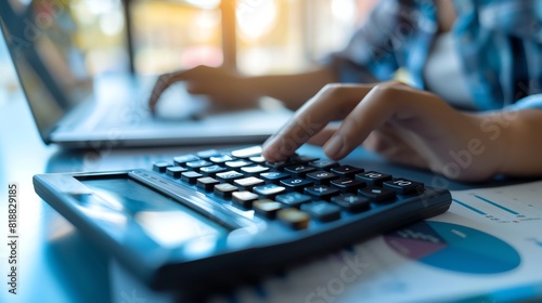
Prompt: Need depth of the calculator display screen at x=155, y=211 from the camera. I need it in centimetres.
Response: approximately 30.8 cm

Prompt: How far is the calculator display screen at x=155, y=211 from the black calculator at x=232, y=211, in centimetres?
Response: approximately 3.5 cm

Prompt: Which is further into the scene, the black calculator at x=232, y=211 or point x=339, y=91?
Response: point x=339, y=91

Prompt: What distance separates point x=397, y=232 from the camera, in centimetres?
Response: approximately 30.3 cm

